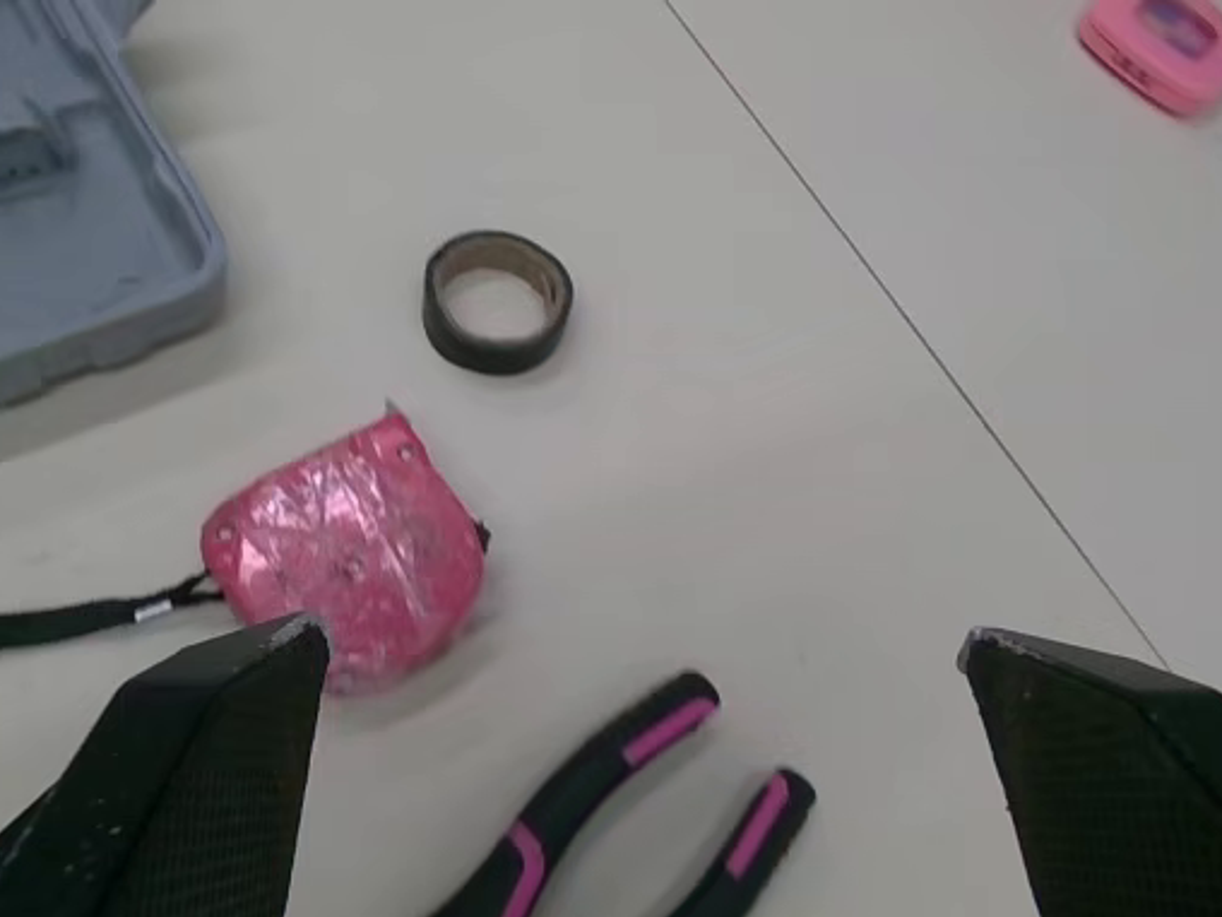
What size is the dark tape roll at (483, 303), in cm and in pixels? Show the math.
True size ≈ 4.0 cm
Edges: (424, 303), (571, 303)
Size in pixels = 571 − 424 = 147 px
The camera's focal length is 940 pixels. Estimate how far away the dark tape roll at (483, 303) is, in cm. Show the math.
Distance from the camera = focal length × true size / size in pixels = 940 × 4.0 / 147 = 25.6 cm
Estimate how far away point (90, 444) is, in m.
0.23
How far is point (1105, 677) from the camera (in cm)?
8.0
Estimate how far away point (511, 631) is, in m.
0.23
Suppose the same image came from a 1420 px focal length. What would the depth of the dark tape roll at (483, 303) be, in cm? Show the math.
Distance from the camera = focal length × true size / size in pixels = 1420 × 4.0 / 147 = 38.6 cm
